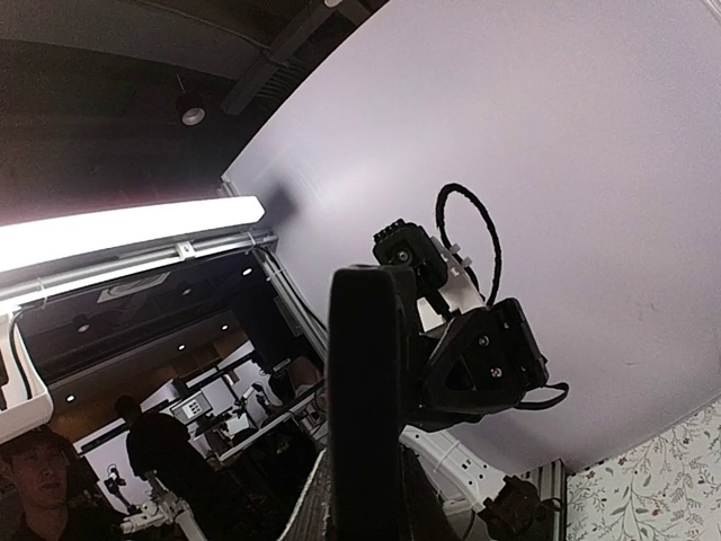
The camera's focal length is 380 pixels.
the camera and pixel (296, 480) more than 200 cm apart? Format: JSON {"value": true}
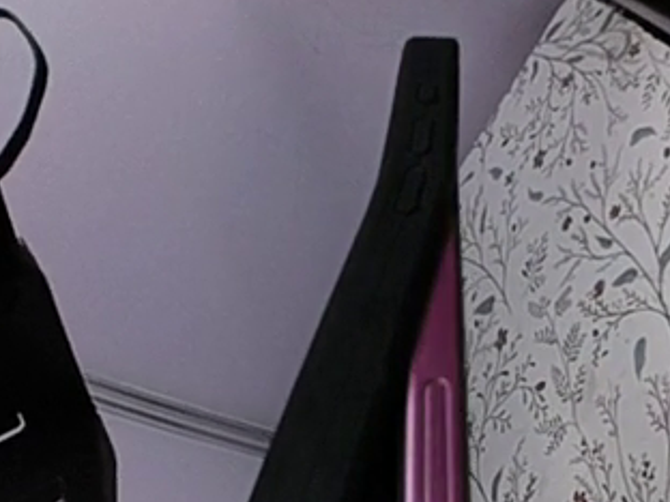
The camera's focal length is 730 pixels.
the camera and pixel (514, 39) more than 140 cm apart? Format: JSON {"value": false}
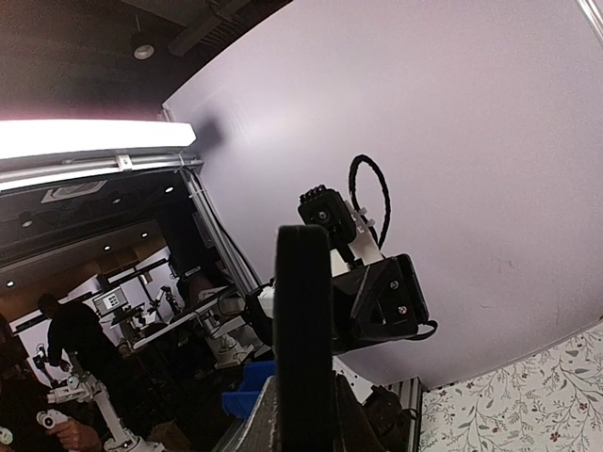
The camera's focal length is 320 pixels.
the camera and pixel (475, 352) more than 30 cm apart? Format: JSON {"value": true}
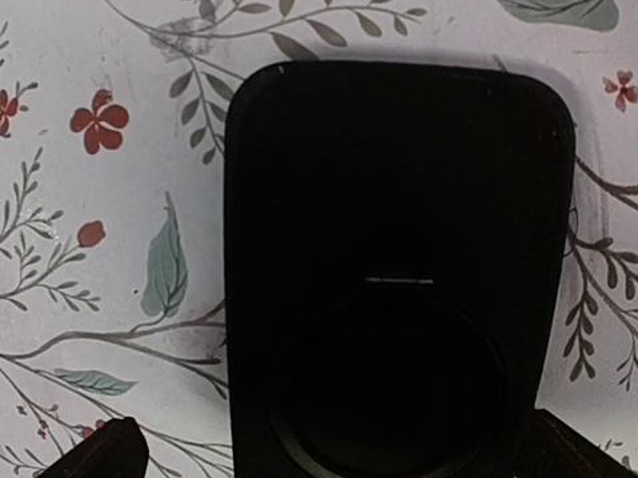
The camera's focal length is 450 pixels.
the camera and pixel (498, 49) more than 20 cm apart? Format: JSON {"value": false}
